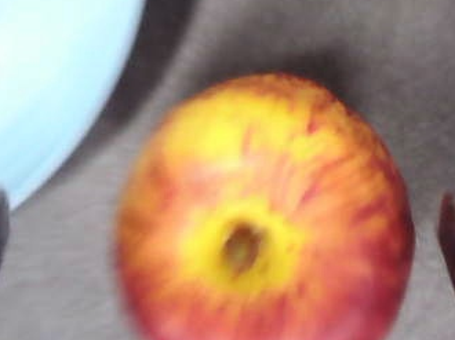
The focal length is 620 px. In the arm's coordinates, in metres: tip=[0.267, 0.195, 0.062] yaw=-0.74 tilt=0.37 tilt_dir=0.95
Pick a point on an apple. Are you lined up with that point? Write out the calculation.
Apple: pixel (265, 234)
Where the gripper would land: (226, 207)
Gap right in the picture ~ 0.008 m
Gap up in the picture ~ -0.005 m
Picture right, in the arm's axes = (cos(yaw), sin(yaw)) = (cos(-0.74), sin(-0.74)) = (0.738, -0.674)
Picture up, in the arm's axes = (-sin(yaw), cos(yaw)) = (0.674, 0.738)
Move = gap right * picture right + gap up * picture up = 0.008 * (0.738, -0.674) + (-0.005) * (0.674, 0.738) = (0.003, -0.009) m
Goal = tip + move = (0.267, 0.195) + (0.003, -0.009) = (0.270, 0.186) m
Distance to move = sqrt(0.003**2 + (-0.009)**2) = 0.009 m
Lined up (within 0.02 m)? 0.009 < 0.02, so yes
